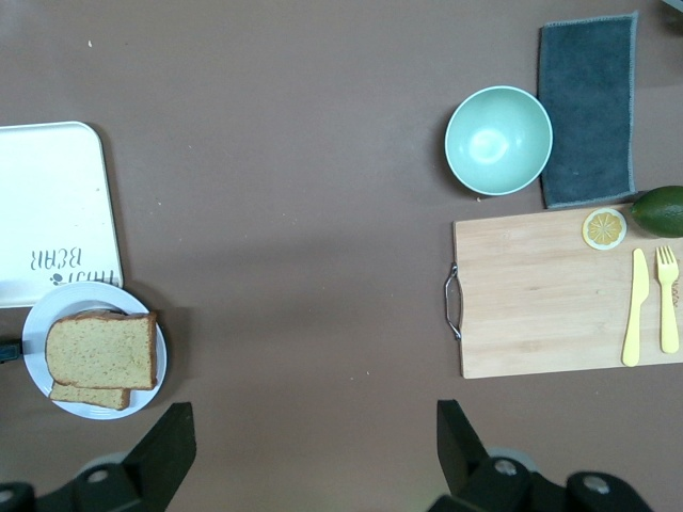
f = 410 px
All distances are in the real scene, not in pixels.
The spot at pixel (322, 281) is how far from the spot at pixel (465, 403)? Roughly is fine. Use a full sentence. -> The spot at pixel (465, 403) and the spot at pixel (322, 281) are 29cm apart.
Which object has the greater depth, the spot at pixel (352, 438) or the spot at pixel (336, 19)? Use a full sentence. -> Of the spot at pixel (352, 438) and the spot at pixel (336, 19), the camera is farther from the spot at pixel (352, 438).
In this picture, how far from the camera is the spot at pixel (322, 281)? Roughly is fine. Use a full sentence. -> Along the camera's viewing axis, the spot at pixel (322, 281) is 61cm out.
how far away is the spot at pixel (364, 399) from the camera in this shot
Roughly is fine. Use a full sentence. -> Along the camera's viewing axis, the spot at pixel (364, 399) is 64cm out.
